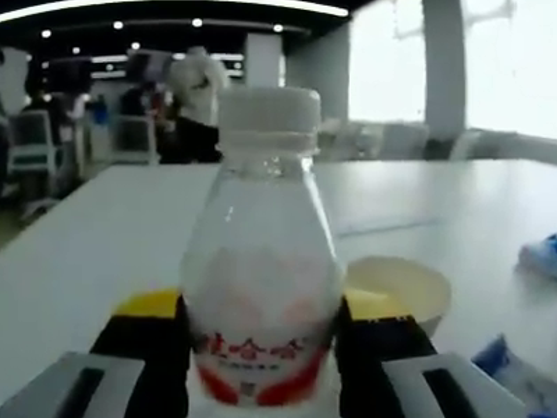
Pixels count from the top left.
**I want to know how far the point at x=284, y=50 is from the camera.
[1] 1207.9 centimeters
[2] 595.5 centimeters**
[2]

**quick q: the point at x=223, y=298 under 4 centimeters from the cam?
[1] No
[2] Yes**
[1]

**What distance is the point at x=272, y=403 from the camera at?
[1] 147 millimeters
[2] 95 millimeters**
[2]

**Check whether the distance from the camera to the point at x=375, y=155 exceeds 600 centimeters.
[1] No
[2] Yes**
[1]

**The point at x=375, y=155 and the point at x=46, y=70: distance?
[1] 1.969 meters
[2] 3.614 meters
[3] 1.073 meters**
[2]

